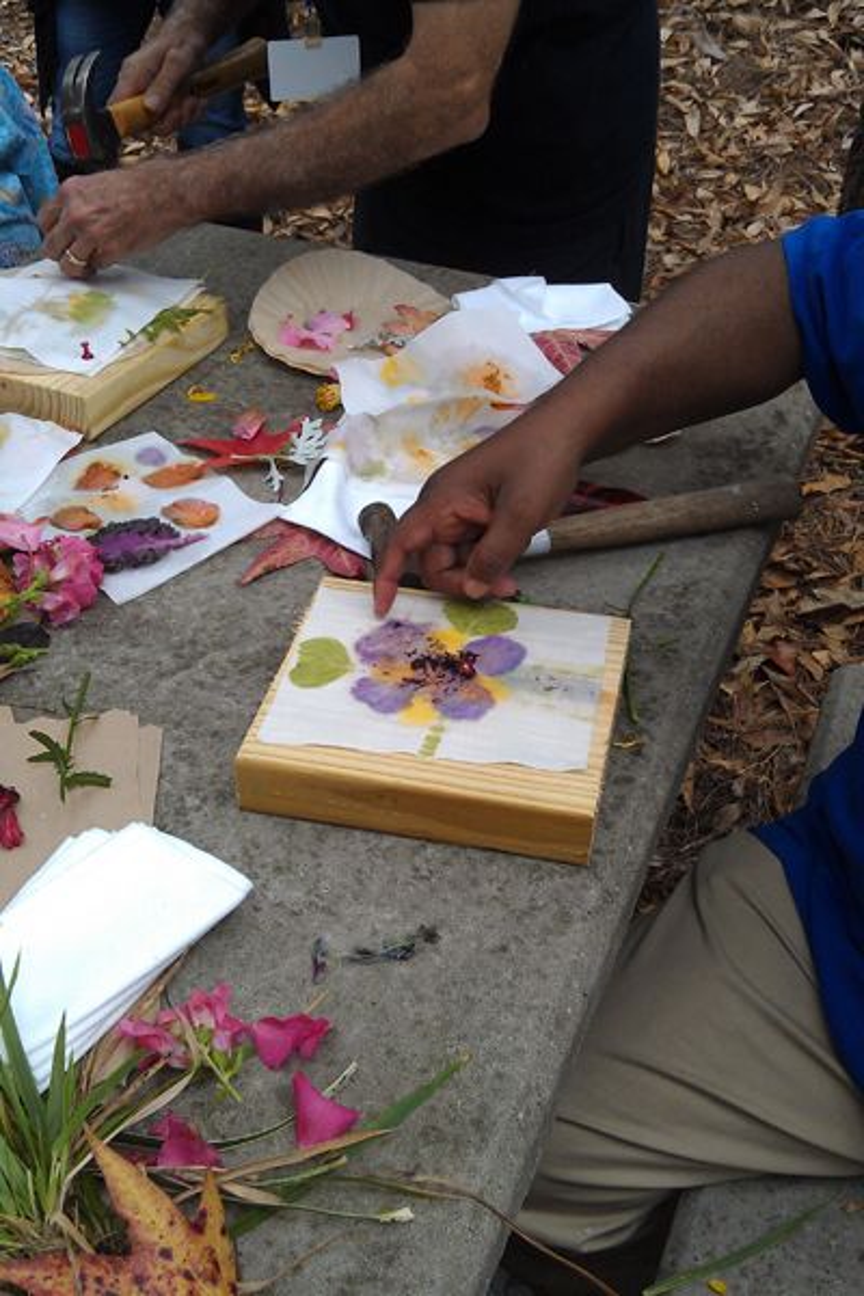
Could you tell me how far apart the white paper tag at (312, 68) and the metal hammer at (135, 113) really are, in m? No need to be exact. Number only.
Answer:
0.2
The spot at pixel (223, 646) is how far from the camera, in m? No need to be exact. Number only.
Answer:
1.6
Say the depth of the metal hammer at (135, 113). I need it in m. No need to be exact. Number only.
Answer:
2.2
So which is further, the spot at pixel (255, 1074) or the white paper tag?
Answer:
white paper tag
